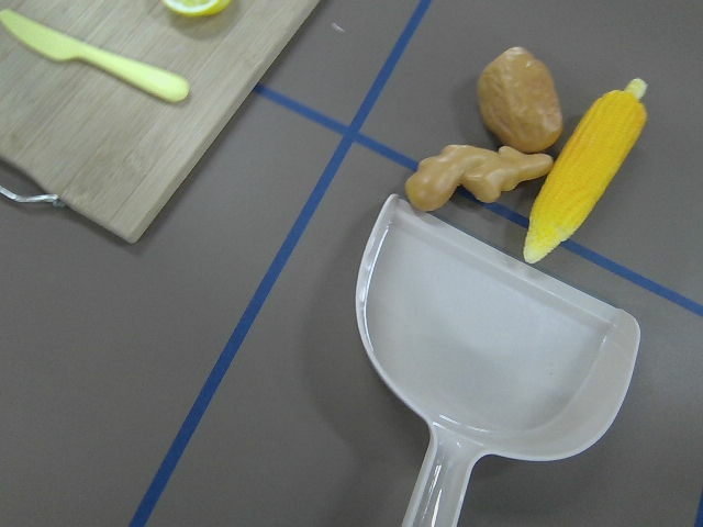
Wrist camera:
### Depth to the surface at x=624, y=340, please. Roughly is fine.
41cm

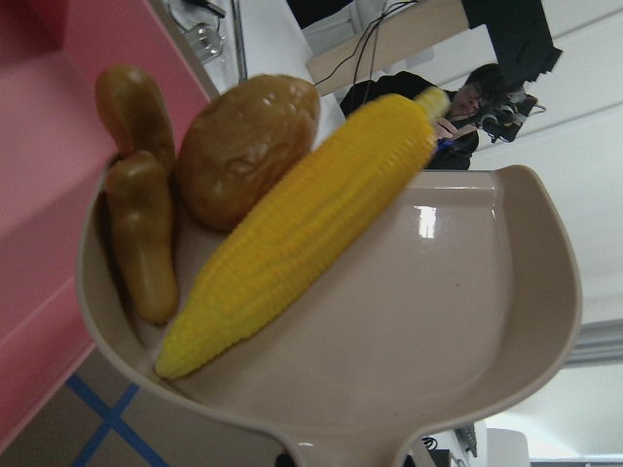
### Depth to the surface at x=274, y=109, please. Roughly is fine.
18cm

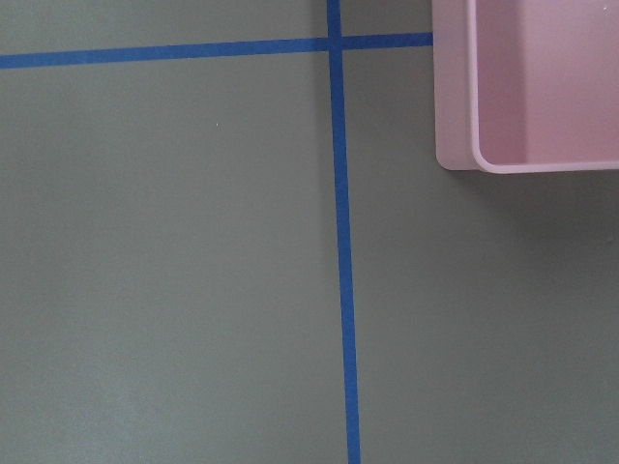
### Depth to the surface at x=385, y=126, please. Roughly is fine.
34cm

